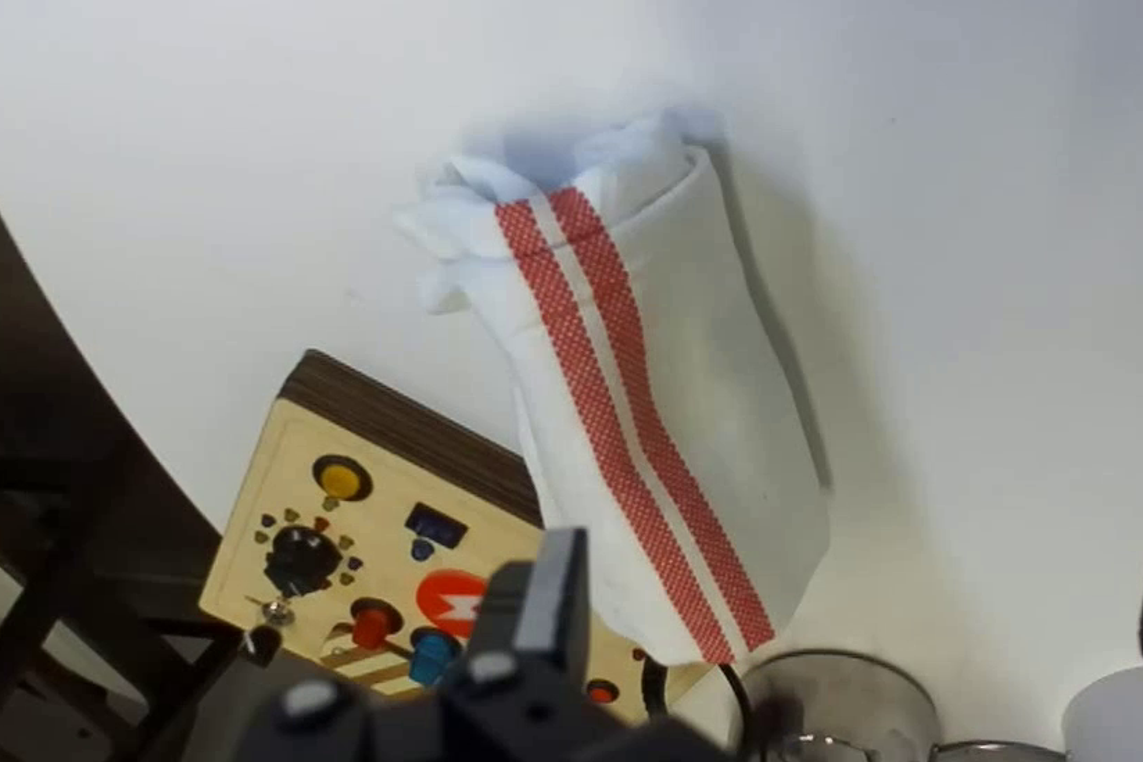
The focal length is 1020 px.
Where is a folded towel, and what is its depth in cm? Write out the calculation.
Location: (645, 392)
Endpoints: (547, 134), (721, 664)
Size in pixels = √((721 − 547)² + (664 − 134)²) = 558 px
True size ≈ 17.6 cm
Distance = focal length × true size ÷ size in pixels = 1020 × 17.6 ÷ 558 = 32.2 cm
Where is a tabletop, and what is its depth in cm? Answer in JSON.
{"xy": [1074, 299], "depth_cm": 31.8}
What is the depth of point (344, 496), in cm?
40.2
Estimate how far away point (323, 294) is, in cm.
37.3
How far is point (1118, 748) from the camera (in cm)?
39.7
